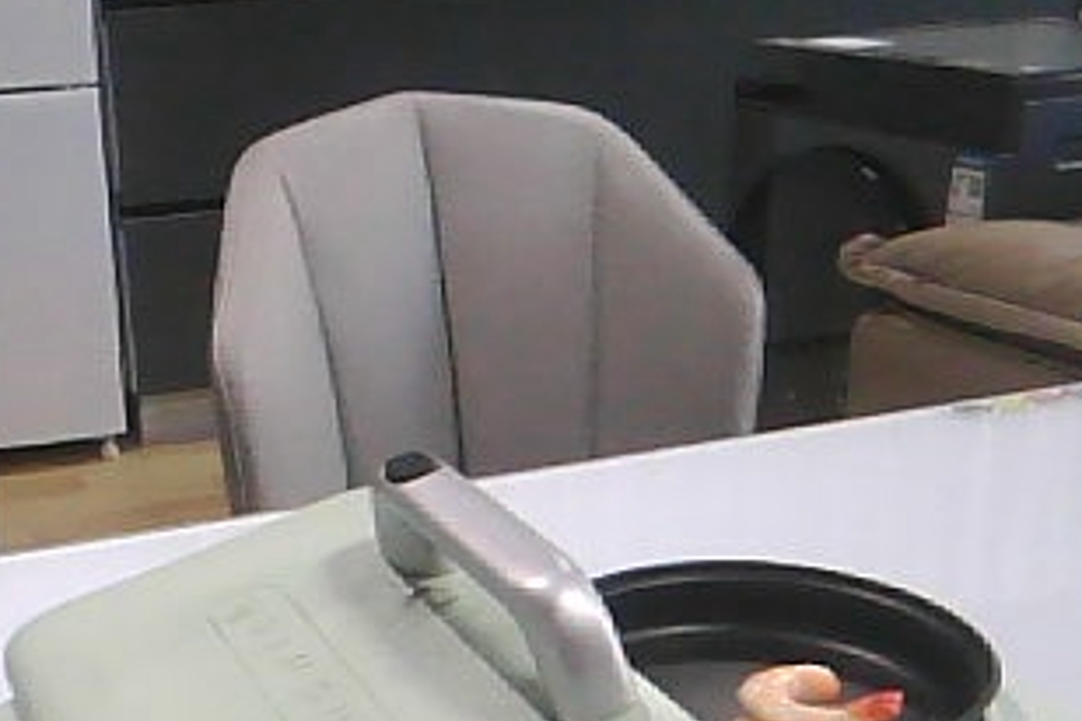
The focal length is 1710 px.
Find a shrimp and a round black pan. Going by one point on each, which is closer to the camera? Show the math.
Shrimp: at (793, 698), depth: about 59.7 cm
Round black pan: at (698, 624), depth: about 68.5 cm
Depths: 59.7 < 68.5
Answer: shrimp
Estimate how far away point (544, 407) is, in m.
1.514
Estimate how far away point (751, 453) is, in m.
1.064
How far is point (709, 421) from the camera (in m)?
1.460
